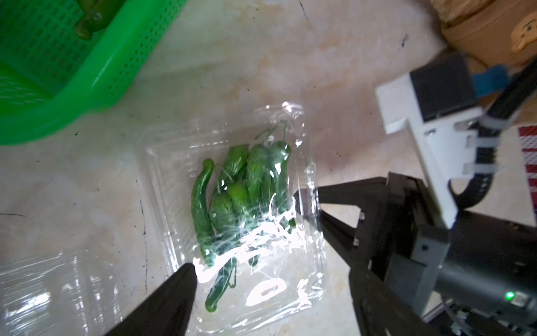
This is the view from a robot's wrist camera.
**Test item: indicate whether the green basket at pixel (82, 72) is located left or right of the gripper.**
The green basket at pixel (82, 72)? left.

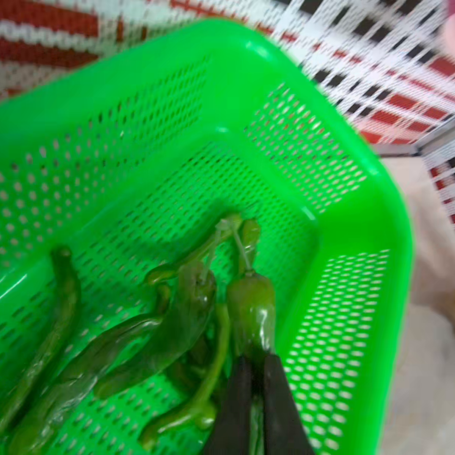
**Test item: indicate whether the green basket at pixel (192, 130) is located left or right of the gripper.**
The green basket at pixel (192, 130)? left.

